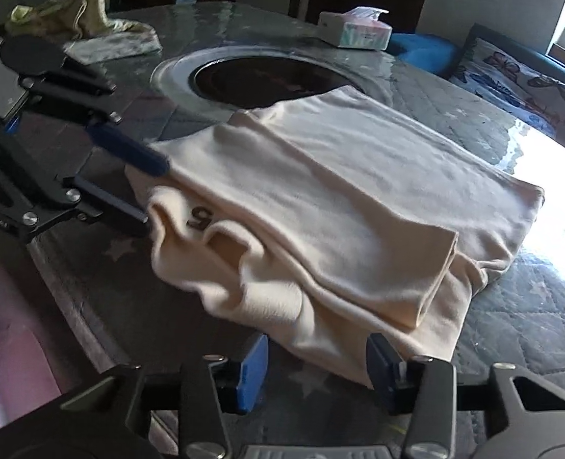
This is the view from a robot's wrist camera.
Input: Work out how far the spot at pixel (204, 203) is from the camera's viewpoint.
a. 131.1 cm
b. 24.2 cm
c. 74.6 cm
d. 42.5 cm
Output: b.
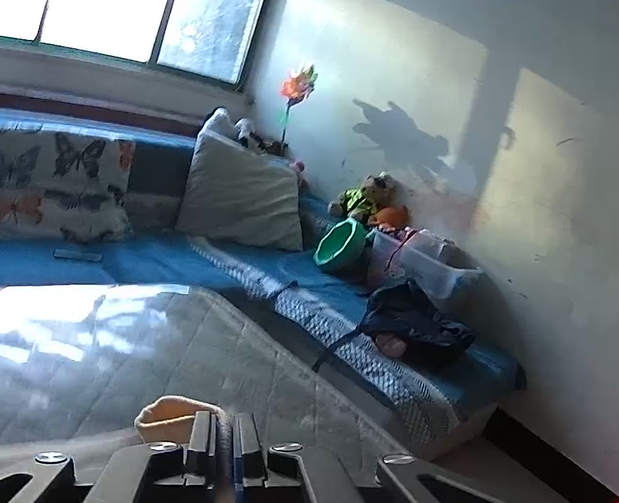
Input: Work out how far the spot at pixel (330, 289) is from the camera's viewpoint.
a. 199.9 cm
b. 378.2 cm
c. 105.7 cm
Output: a.
